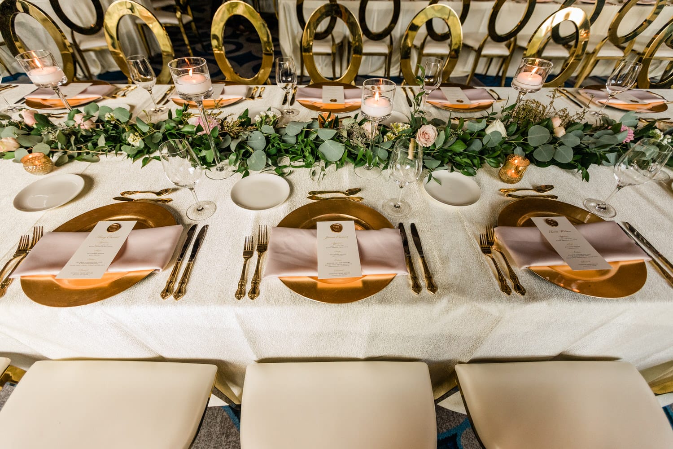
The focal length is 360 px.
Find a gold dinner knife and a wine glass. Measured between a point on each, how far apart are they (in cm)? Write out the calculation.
Gold dinner knife: pixel (190, 264), depth ≈ 73.5 cm
Wine glass: pixel (185, 173), depth ≈ 79.1 cm
Difference in the image plane ≈ 19.6 cm
Depth difference = 79.1 - 73.5 = 5.6 cm
Distance = √(difference in the image plane² + depth difference²) = √(19.6² + 5.6²) = 20.4 cm
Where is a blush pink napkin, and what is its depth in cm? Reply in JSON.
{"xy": [124, 261], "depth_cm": 71.7}
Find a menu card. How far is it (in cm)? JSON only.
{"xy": [570, 244], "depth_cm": 75.8}
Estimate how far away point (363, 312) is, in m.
0.686
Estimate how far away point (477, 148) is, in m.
0.960
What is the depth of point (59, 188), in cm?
90.6
